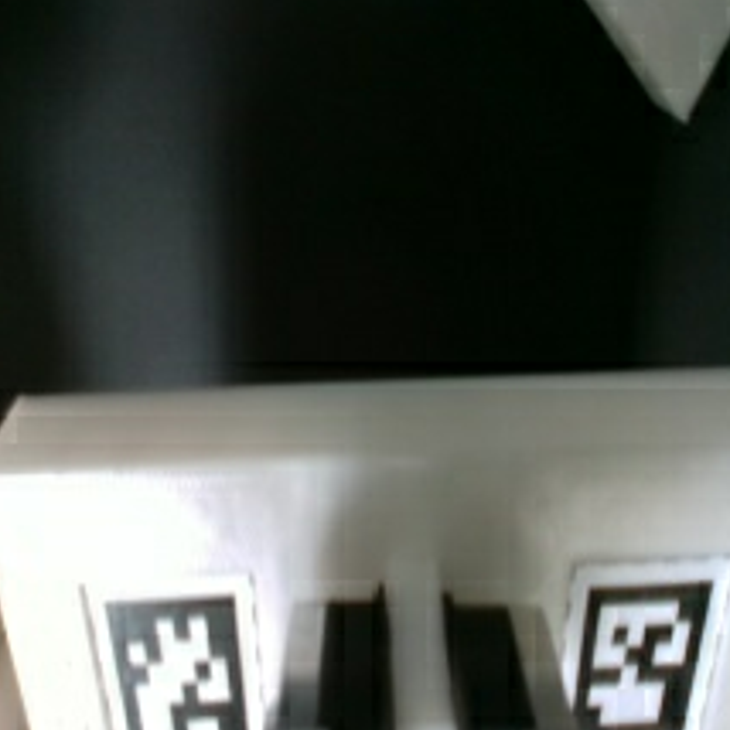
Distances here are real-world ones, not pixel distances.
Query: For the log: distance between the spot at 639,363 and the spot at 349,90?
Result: 73 mm.
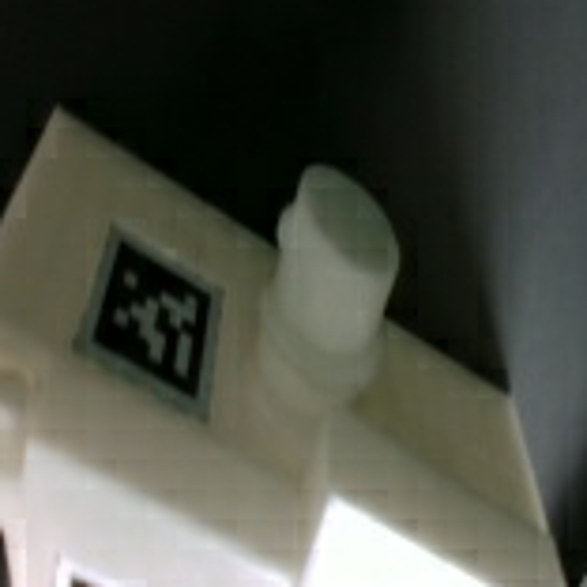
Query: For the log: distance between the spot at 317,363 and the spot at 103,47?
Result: 65 mm.
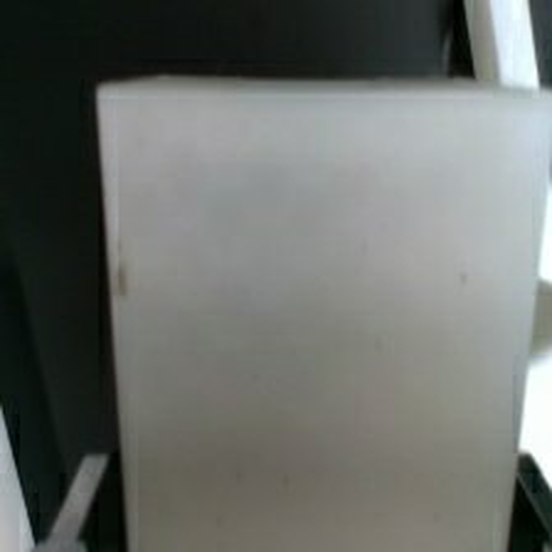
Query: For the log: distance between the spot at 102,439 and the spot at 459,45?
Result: 283 mm.
